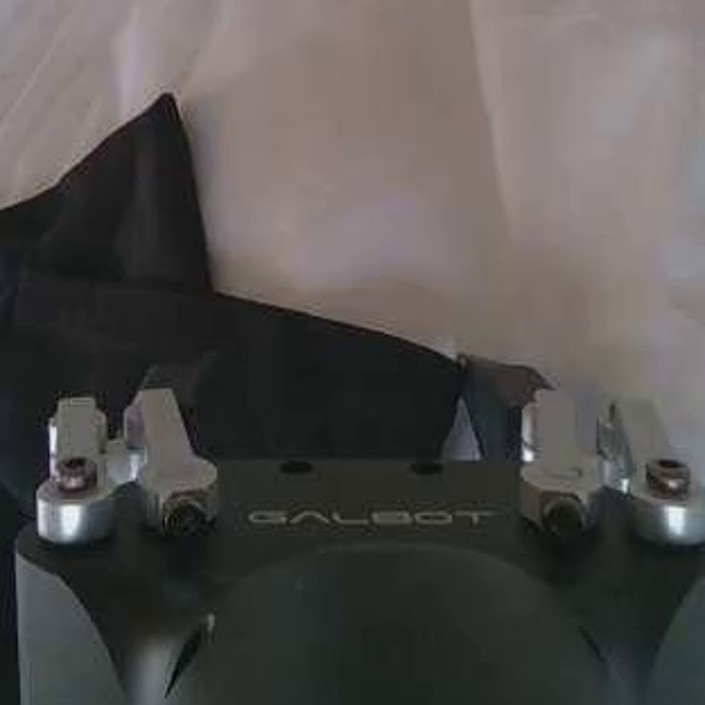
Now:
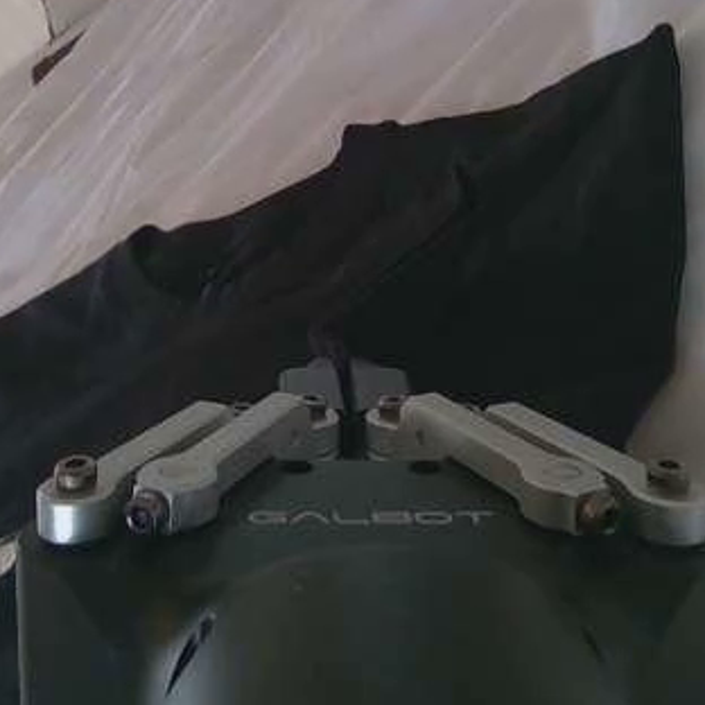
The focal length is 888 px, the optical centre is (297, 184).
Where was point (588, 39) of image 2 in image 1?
[117, 95]
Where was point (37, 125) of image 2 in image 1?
out of view
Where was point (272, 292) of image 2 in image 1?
out of view
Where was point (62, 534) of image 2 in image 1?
on the gripper
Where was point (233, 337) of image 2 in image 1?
out of view
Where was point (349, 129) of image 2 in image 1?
out of view
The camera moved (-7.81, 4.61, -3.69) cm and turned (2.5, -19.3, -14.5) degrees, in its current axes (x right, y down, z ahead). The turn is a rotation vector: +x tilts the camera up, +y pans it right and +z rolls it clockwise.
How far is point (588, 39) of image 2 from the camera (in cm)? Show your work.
In image 1: (117, 95)
Lens distortion: small
Corrected for the turn = (117, 95) rotated by (-2.5, 19.3, 14.5) degrees = (439, 130)
Parallax in x = 439 − 588 = -149 px
Pixels from centre = 439 − 297 = 142 px
Depth = (focal length × move right − pixels from centre × move ahead) / parallax = (888 × (-7.81) − 142 × (-3.69)) / (-149) = (-6935.28 − (-523.98)) / (-149) = -6411.3 / (-149) = 43.0 cm
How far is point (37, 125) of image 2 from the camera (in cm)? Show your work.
In image 1: out of view, so can't triangulate
Estimated depth ≈ 110.7 cm
